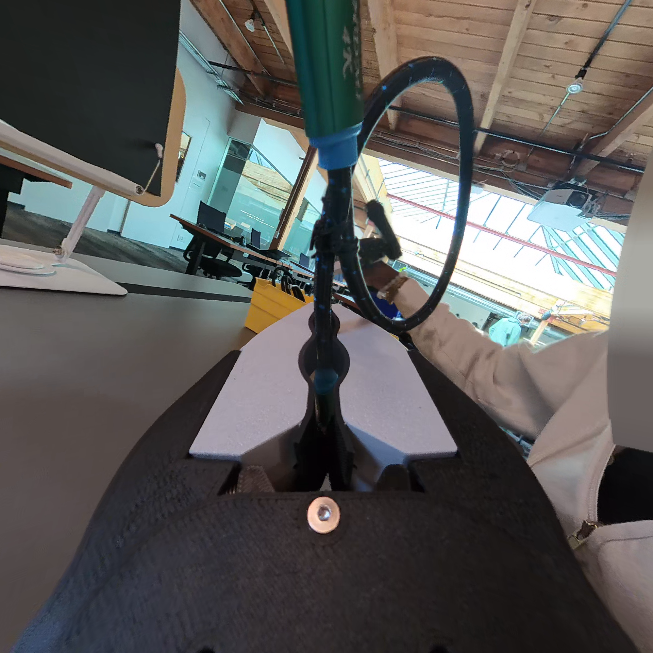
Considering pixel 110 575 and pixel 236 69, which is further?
pixel 236 69

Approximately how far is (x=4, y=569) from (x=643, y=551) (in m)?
0.344

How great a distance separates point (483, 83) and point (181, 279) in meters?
4.046

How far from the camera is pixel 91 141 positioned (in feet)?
1.177

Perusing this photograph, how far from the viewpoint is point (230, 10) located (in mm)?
3630

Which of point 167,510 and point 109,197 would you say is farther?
point 109,197

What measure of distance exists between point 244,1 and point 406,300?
16.490 feet

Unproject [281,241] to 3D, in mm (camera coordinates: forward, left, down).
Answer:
(4978, 819, -1542)

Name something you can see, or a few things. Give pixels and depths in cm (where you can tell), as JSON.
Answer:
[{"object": "black braided HDMI cable", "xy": [322, 283]}, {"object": "dark board", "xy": [82, 87], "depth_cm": 34.0}, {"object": "bin", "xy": [272, 304], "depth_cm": 53.0}]

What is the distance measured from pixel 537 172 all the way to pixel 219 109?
5213 millimetres

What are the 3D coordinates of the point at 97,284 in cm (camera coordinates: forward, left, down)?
(42.0, 35.2, -6.4)

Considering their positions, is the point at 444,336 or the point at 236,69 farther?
the point at 236,69

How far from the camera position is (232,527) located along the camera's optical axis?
1.88 inches

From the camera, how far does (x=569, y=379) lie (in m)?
0.377

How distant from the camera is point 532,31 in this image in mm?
2354

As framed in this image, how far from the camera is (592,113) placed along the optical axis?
2.811m

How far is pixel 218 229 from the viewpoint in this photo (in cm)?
327.6

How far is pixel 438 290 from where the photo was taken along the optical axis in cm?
14.1
